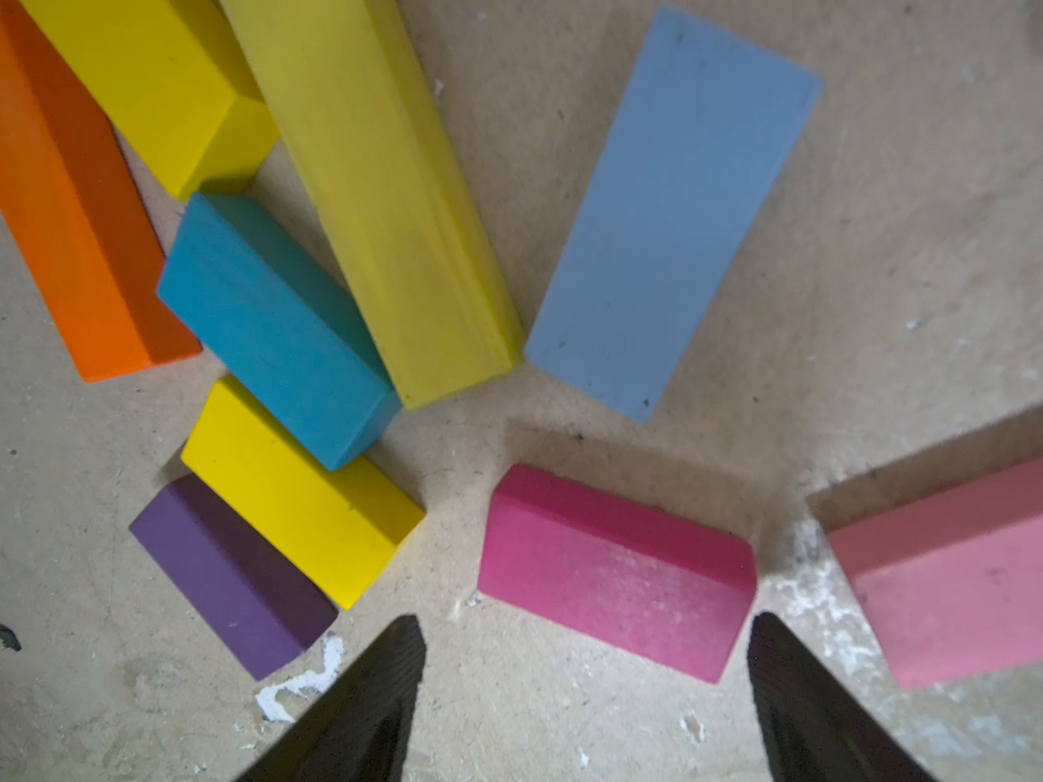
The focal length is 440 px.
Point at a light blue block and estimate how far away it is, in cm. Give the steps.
Location: (716, 104)
Opposite edges: (590, 181), (736, 252)
Apparent size = sqrt((736 - 590)^2 + (252 - 181)^2) = 162 px
Physical size: about 2.8 cm
Depth = focal length * physical size / apparent size = 440 * 2.8 / 162 = 7.6 cm
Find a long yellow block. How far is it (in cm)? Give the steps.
Location: (334, 63)
Opposite edges: (316, 207), (450, 147)
Apparent size = sqrt((450 - 316)^2 + (207 - 147)^2) = 147 px
Physical size: about 3.0 cm
Depth = focal length * physical size / apparent size = 440 * 3.0 / 147 = 9.0 cm
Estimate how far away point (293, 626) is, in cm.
13.2
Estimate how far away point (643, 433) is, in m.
0.104
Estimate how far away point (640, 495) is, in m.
0.109
